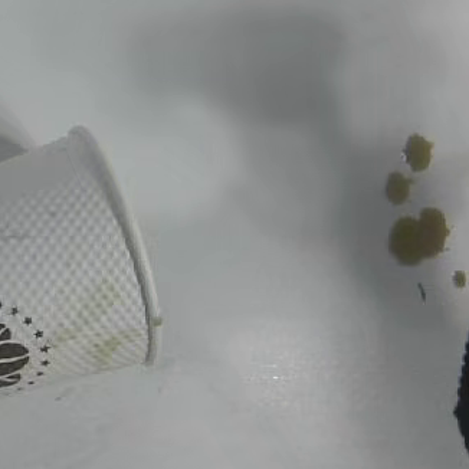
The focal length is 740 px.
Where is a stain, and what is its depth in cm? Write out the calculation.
Pixel: (416, 238)
Edges: (410, 217), (427, 258)
Span in pixels = √((427 − 410)² + (258 − 217)²) = 44 px
Actual span ≈ 2.1 cm
Distance = focal length × actual span ÷ span in pixels = 740 × 2.1 ÷ 44 = 35.3 cm
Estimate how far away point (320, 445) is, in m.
0.340
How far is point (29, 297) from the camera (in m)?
0.216
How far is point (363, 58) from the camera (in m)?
0.332
